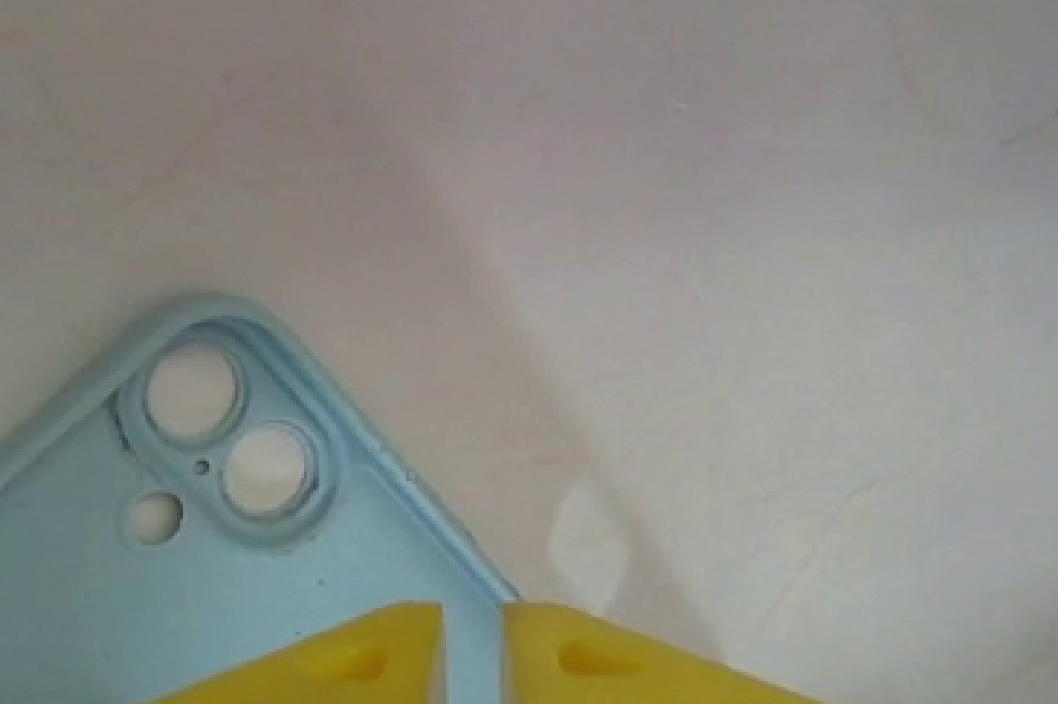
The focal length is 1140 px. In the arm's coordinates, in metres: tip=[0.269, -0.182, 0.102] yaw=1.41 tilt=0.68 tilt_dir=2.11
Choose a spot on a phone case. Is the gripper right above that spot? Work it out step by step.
Phone case: at (30, 612)
Spot straight below the gripper: (164, 462)
Offset right in the picture: about -0.019 m
Offset up in the picture: about -0.018 m
Picture right, in the arm's axes = (cos(yaw), sin(yaw)) = (cos(1.41), sin(1.41)) = (0.160, 0.987)
Picture up, in the arm's axes = (-sin(yaw), cos(yaw)) = (-0.987, 0.160)
Move = offset right * picture right + offset up * picture up = -0.019 * (0.160, 0.987) + (-0.018) * (-0.987, 0.160) = (0.015, -0.022) m
Target = tip + move = (0.269, -0.182) + (0.015, -0.022) = (0.284, -0.204) m
Length of the move = sqrt(0.015^2 + (-0.022)^2) = 0.027 m
Lined up (within 0.02 m)? 0.027 >= 0.02, so no
